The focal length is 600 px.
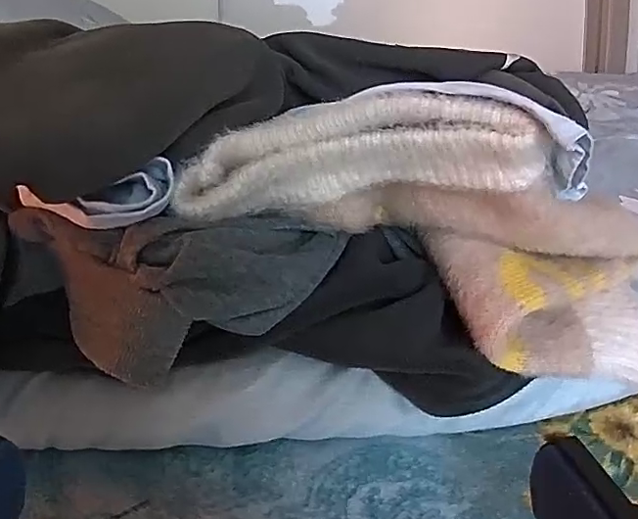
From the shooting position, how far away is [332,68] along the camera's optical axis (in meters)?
0.320

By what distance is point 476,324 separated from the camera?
0.245 metres

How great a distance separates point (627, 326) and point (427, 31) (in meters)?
1.382

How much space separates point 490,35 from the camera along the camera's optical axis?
1.509 metres

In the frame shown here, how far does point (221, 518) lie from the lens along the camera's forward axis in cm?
23.0

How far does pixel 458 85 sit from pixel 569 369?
0.449 feet

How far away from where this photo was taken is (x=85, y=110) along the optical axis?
0.687ft

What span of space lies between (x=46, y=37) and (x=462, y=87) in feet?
0.591

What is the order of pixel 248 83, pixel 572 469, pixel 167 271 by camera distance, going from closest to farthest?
pixel 572 469, pixel 167 271, pixel 248 83

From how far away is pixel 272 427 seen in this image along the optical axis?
26.2 centimetres

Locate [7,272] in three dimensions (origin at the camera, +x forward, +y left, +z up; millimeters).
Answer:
(247, 141, -6)

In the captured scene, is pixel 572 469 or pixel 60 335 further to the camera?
pixel 60 335

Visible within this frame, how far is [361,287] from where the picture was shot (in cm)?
26.2

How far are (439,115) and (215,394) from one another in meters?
0.150

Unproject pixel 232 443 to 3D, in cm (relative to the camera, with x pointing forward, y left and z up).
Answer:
(26.5, 3.9, -8.4)

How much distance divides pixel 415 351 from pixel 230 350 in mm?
80

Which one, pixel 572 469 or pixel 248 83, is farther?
pixel 248 83

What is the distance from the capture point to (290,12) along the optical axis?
144.3 centimetres

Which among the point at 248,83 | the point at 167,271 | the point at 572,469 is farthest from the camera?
the point at 248,83

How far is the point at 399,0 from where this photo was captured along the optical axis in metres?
1.453

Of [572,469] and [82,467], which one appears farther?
[82,467]

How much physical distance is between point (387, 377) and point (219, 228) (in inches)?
3.87

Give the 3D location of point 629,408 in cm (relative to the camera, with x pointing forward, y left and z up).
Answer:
(28.0, -16.5, -7.7)
